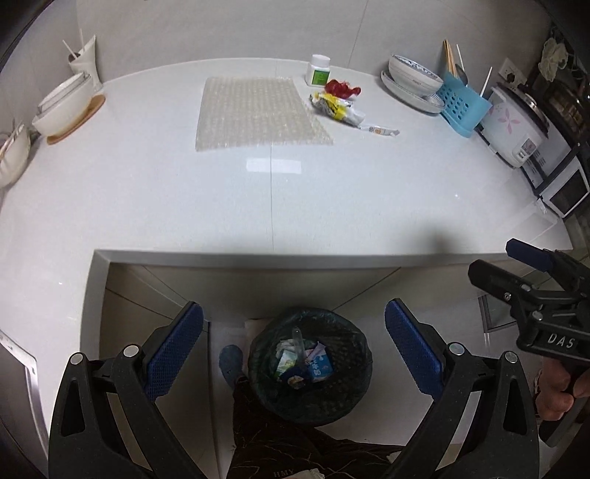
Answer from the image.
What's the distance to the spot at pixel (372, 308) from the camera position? 64.8 centimetres
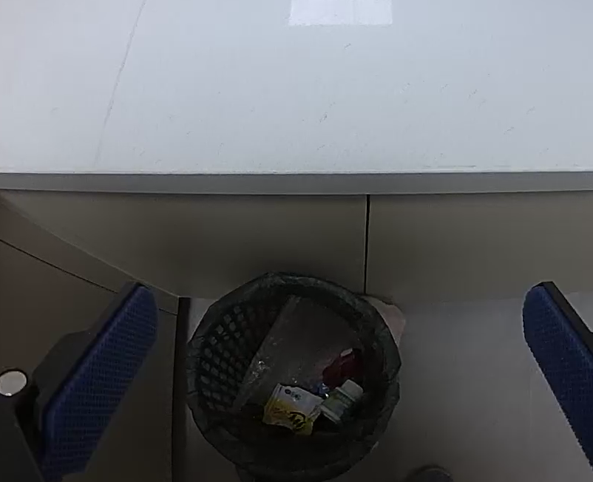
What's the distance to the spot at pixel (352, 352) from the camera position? 74.5 centimetres
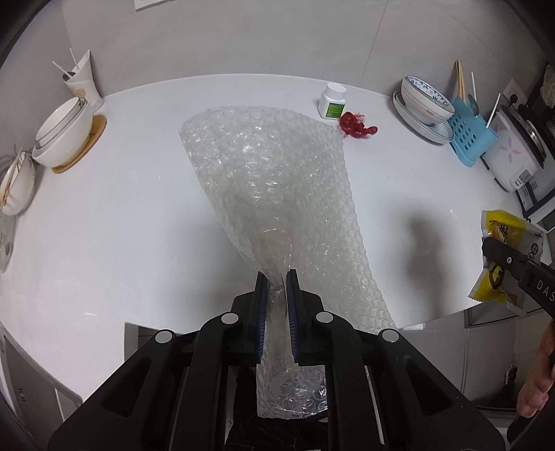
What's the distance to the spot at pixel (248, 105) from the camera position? 35.9 centimetres
